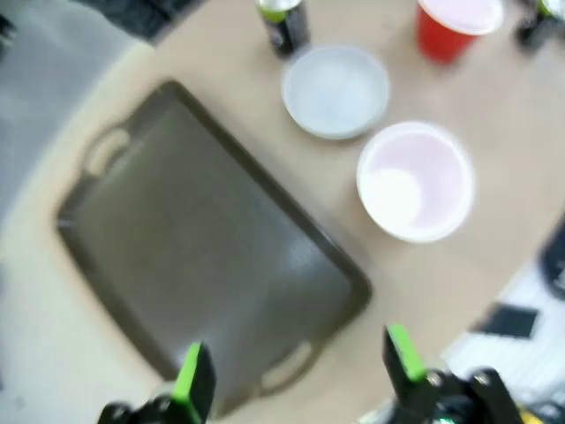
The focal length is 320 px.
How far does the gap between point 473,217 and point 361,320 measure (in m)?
0.182

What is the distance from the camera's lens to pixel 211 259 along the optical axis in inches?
15.00

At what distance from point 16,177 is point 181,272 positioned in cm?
180.2

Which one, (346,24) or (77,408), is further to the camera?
(77,408)

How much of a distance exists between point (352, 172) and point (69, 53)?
6.286 ft

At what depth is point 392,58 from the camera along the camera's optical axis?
1.183 feet

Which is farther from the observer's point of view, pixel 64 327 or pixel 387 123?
pixel 64 327

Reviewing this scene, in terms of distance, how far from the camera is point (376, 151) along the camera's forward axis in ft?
0.848

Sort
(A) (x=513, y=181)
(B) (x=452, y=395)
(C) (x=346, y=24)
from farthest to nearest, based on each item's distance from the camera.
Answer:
(C) (x=346, y=24)
(A) (x=513, y=181)
(B) (x=452, y=395)

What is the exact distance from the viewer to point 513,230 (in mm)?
326

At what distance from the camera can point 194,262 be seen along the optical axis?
385 mm

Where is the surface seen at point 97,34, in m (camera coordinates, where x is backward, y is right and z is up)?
(-1.376, -1.032, 1.018)

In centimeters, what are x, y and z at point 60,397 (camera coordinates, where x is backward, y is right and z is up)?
(-42.9, -41.7, -33.9)

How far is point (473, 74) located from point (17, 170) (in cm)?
212.2

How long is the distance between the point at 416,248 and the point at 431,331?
0.104m

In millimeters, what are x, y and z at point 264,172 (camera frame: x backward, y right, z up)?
(-349, -19, 48)

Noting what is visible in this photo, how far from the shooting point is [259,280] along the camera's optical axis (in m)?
0.371

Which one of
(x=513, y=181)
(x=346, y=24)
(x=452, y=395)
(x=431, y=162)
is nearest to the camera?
(x=452, y=395)

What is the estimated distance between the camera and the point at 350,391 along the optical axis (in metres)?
0.351

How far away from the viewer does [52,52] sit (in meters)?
1.439

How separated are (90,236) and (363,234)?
1.244 ft

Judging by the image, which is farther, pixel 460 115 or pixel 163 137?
pixel 163 137

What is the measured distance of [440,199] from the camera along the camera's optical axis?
0.272 metres
